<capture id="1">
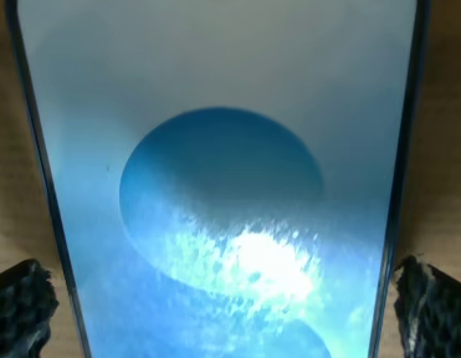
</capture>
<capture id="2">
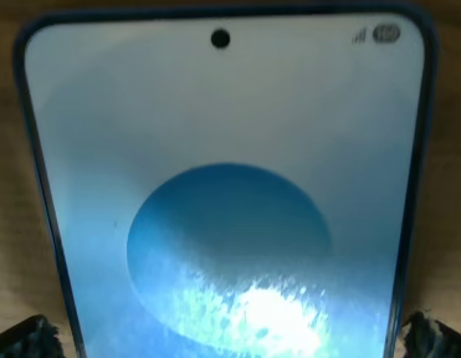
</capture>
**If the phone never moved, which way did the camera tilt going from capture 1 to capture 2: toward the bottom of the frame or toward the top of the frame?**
toward the top of the frame

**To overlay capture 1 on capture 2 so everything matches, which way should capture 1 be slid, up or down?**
down

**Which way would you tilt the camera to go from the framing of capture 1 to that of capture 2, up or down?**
up

